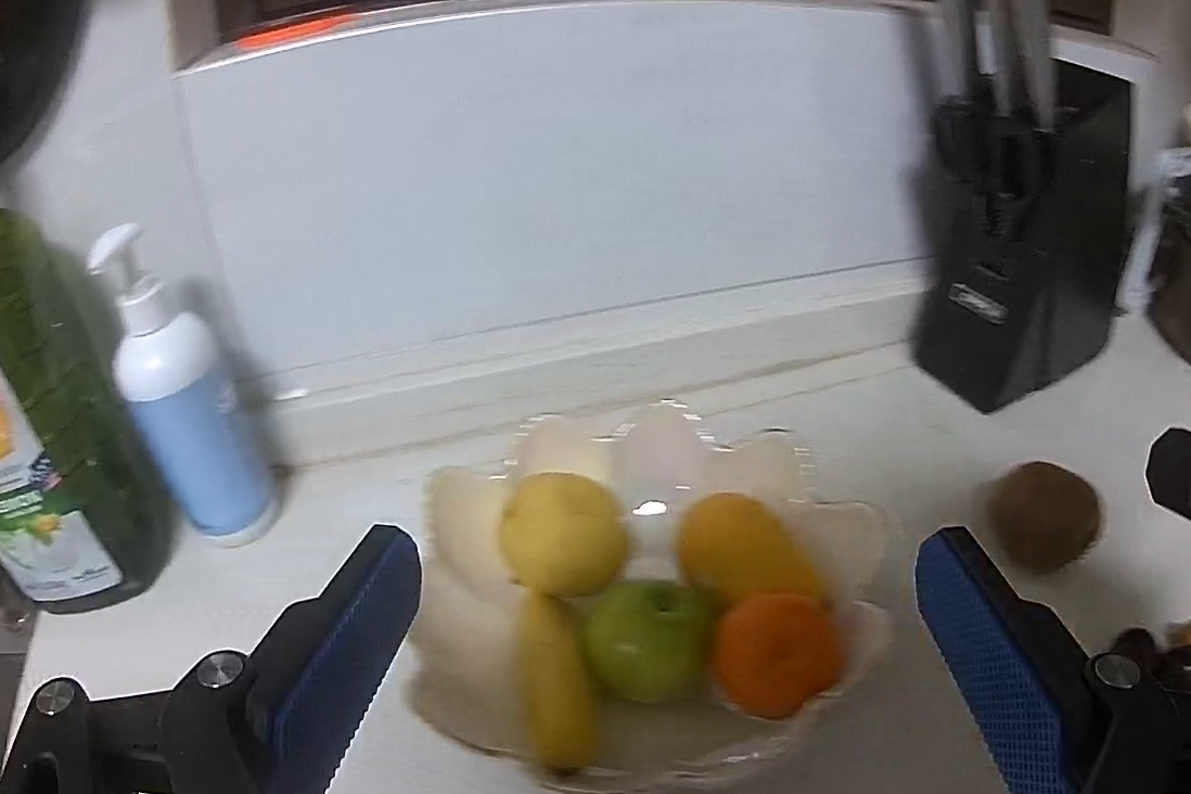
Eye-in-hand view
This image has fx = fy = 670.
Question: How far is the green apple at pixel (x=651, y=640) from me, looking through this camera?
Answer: 0.227 m

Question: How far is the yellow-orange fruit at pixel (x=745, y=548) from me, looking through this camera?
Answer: 0.268 m

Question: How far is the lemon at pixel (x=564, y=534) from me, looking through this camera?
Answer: 0.263 m

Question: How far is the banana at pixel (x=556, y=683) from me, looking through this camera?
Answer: 0.222 m

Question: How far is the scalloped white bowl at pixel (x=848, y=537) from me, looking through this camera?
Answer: 0.264 m

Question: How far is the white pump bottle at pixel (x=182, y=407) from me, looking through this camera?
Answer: 0.260 m

